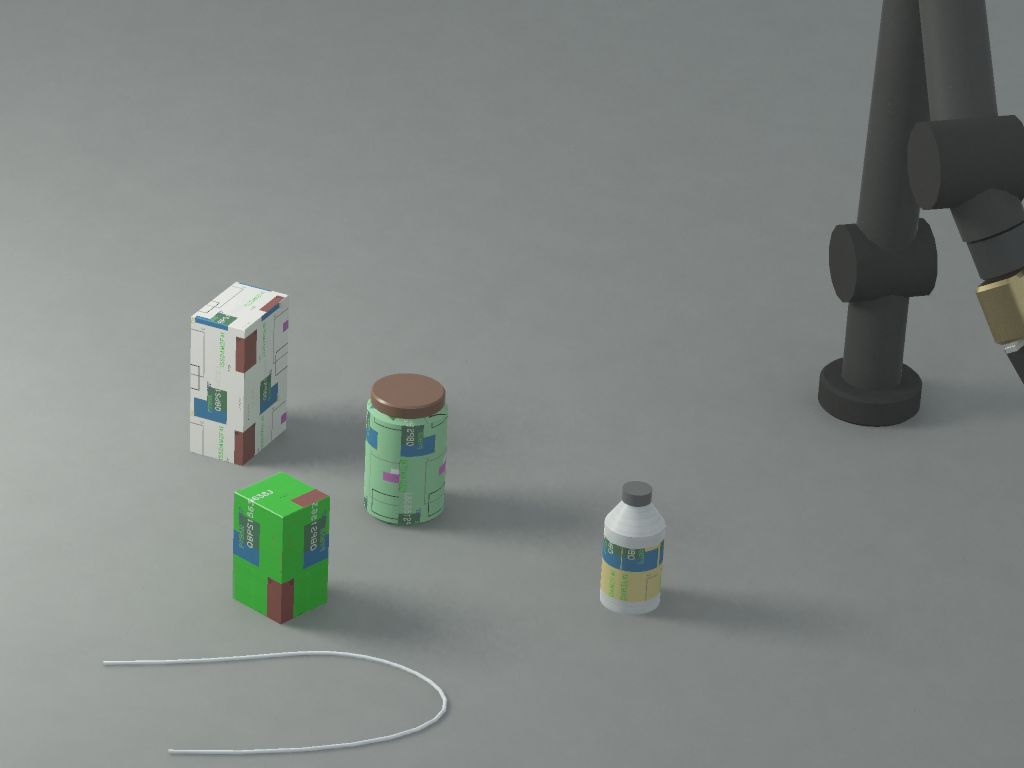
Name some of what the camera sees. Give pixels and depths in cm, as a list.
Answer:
- jar (405, 449): 403.9 cm

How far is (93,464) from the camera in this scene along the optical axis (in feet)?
13.697

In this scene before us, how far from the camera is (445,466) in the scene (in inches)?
161.13

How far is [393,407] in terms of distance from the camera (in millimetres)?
4023

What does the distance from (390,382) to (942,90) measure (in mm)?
663

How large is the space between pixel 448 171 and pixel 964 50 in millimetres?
1170

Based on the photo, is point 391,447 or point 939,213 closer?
point 391,447

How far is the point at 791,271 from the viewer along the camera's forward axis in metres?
4.677

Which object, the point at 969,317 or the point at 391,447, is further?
the point at 969,317

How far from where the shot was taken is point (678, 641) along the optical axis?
390.7 centimetres

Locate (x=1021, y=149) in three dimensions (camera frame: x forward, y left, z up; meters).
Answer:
(3.774, -0.492, 0.226)

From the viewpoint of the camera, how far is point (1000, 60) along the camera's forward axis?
5292 millimetres

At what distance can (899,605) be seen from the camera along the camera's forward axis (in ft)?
13.089

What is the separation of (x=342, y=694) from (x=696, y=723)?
1.127ft

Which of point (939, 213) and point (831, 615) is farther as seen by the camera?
point (939, 213)

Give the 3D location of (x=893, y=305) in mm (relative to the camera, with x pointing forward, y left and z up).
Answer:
(4289, -418, 86)

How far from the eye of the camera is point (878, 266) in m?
4.251

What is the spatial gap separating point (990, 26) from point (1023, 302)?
1.683 metres
